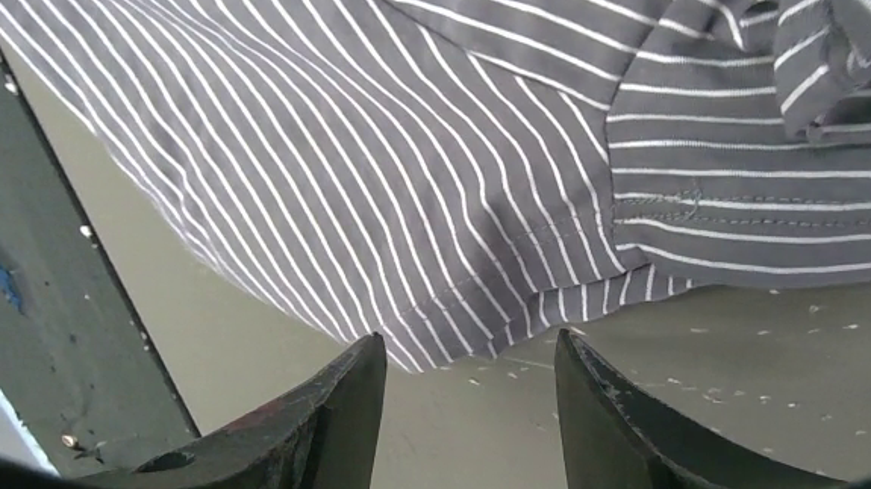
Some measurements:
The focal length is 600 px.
**What forward advance puts the fingertips level with the striped cloth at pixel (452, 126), in centimeters?**
about 4.1 centimeters

**In which direction and by how much should the end effector translate sideways to align with the striped cloth, in centimeters?**
left by 0.4 centimeters

